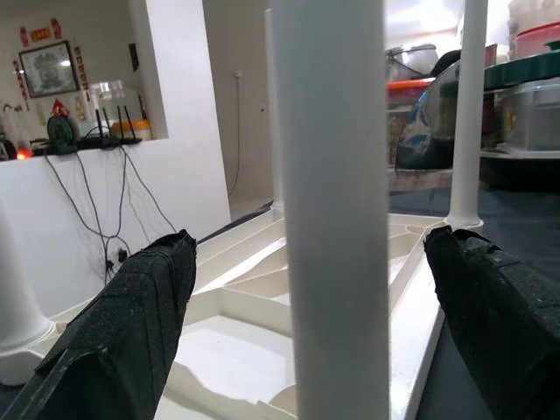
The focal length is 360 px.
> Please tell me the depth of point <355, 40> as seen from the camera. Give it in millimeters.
78 mm
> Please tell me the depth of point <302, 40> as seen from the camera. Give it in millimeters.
81 mm
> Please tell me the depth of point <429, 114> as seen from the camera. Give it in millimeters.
1123 mm
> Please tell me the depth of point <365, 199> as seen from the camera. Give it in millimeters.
86 mm
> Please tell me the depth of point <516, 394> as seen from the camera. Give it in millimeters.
67 mm
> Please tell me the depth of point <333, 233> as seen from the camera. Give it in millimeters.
87 mm
